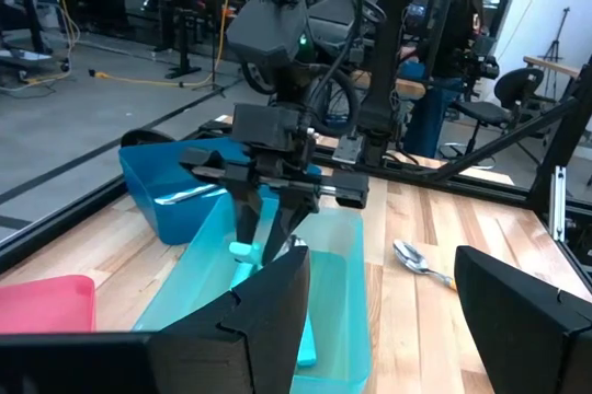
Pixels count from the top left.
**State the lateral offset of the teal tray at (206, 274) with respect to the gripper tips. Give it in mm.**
It comes to 174 mm left.

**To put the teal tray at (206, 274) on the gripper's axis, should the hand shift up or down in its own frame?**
Go down.

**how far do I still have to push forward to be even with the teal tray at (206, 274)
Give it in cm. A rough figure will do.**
About 25 cm.

